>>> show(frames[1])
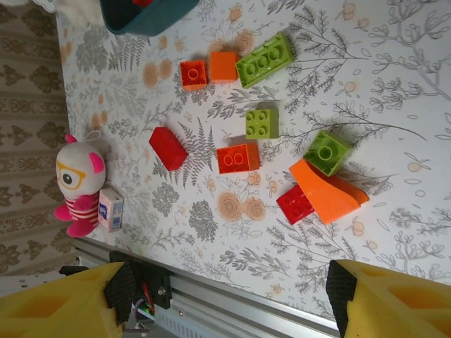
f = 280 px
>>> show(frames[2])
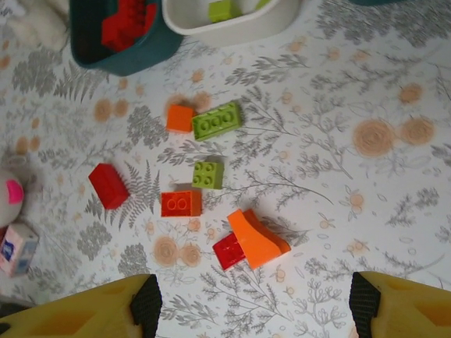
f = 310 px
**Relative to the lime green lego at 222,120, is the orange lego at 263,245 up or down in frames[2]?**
down

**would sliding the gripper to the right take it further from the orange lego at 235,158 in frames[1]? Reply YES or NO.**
NO

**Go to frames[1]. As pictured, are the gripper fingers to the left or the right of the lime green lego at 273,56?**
left

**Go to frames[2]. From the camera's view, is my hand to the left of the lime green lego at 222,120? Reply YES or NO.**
NO

